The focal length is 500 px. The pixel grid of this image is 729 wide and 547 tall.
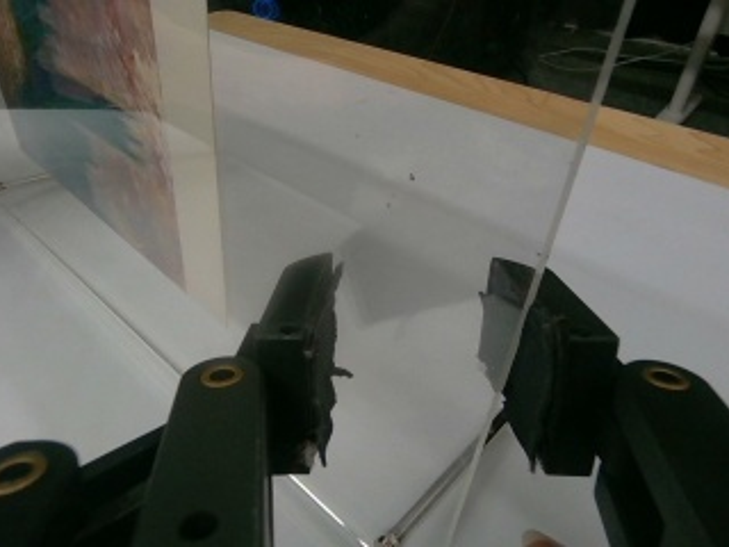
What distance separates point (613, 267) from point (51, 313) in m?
0.282

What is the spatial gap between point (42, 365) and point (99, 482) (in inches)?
7.81

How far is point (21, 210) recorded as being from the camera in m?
0.313

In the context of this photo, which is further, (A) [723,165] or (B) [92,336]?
(A) [723,165]

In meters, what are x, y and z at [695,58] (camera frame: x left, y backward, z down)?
(-0.951, -1.408, -0.618)

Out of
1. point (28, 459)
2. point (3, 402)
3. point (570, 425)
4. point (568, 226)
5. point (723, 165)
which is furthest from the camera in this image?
point (723, 165)

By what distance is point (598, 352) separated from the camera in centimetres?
7.3

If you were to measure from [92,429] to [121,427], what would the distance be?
1.2cm

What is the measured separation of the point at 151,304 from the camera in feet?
0.809

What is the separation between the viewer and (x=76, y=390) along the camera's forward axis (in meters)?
0.214

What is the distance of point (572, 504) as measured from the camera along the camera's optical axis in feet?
0.552

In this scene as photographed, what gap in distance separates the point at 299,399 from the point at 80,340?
20.1 centimetres

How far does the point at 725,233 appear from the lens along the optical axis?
0.838 feet

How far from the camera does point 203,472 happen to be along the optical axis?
2.12 inches

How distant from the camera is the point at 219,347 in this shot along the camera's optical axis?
0.733ft

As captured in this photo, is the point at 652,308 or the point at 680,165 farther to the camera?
the point at 680,165

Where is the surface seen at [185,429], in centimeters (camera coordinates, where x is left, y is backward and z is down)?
(2.2, -6.0, 1.9)
